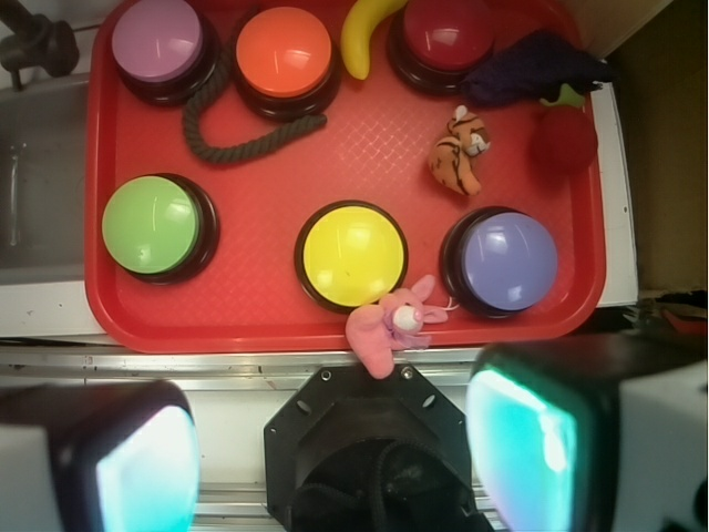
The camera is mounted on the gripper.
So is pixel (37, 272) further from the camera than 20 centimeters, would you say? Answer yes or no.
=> yes
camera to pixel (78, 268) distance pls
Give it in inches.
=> ~11.2 inches
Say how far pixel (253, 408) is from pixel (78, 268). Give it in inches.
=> ~7.1 inches
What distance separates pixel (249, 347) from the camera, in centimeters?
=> ~26.6 centimeters
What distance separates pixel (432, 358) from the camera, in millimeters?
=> ~274 millimeters
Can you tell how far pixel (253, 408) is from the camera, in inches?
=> ~10.9 inches
